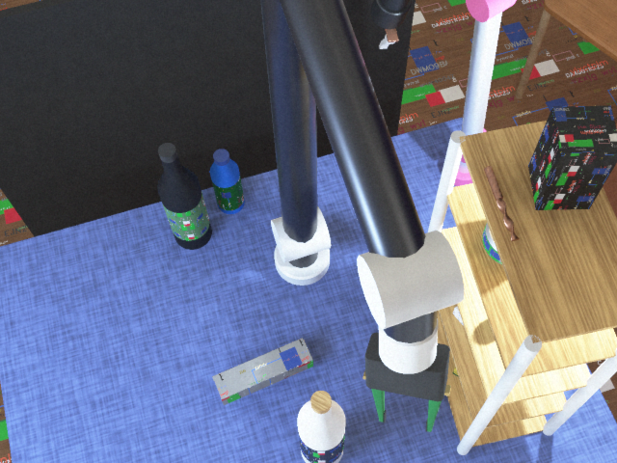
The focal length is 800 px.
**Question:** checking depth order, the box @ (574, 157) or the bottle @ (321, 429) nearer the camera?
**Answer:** The box

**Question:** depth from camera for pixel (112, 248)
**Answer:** 161 cm

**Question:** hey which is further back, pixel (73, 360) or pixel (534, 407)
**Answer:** Pixel (73, 360)

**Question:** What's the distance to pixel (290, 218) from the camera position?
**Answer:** 137 cm

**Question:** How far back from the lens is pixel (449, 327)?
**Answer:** 136 cm

